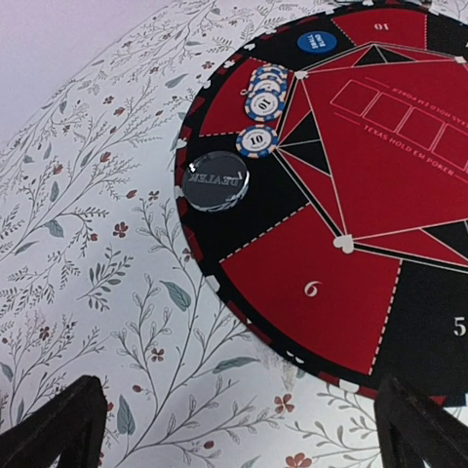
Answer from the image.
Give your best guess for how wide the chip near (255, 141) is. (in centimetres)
roughly 3.9 cm
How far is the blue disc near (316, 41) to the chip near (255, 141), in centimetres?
roughly 17.7 cm
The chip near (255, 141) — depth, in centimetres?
roughly 30.4 cm
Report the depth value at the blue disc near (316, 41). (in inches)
roughly 14.1 in
